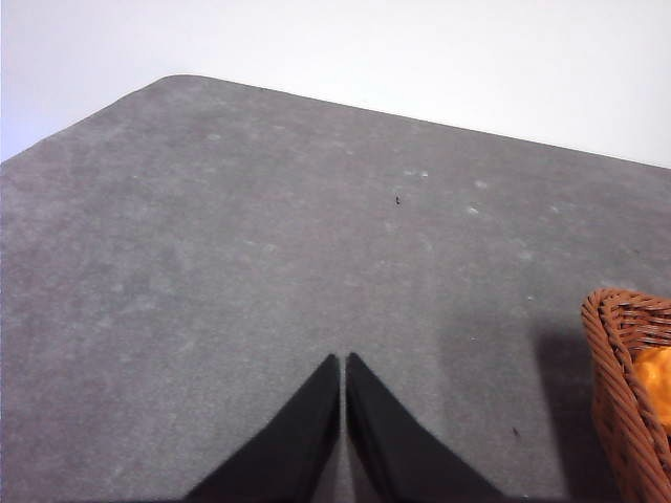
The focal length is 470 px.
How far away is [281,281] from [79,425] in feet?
0.506

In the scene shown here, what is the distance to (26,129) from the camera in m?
0.793

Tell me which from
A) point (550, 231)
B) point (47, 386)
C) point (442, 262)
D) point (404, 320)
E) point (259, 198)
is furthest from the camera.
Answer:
point (550, 231)

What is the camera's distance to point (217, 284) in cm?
32.9

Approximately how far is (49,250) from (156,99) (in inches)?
13.80

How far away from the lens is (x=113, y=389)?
0.247 metres

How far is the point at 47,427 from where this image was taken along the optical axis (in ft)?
0.734

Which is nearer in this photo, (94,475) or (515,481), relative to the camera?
(94,475)

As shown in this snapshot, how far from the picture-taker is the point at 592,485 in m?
0.248

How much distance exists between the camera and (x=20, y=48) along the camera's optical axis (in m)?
0.722

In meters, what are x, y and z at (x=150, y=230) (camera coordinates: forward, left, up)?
(0.368, 0.153, 0.016)

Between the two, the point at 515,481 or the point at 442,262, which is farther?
the point at 442,262

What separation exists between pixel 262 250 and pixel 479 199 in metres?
0.264

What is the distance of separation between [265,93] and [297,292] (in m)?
0.470

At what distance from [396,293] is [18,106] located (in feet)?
2.476

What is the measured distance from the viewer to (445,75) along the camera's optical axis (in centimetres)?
69.0

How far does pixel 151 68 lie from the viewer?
0.721 m

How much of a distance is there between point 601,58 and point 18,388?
0.742 m

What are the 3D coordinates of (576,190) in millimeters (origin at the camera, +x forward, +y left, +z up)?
(589, -279, 75)

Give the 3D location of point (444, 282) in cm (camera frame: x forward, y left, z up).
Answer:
(37.8, -7.6, -2.5)

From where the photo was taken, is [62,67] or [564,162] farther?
[62,67]

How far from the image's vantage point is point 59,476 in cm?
20.6

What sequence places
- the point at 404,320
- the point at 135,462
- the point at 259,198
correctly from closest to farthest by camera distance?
1. the point at 135,462
2. the point at 404,320
3. the point at 259,198
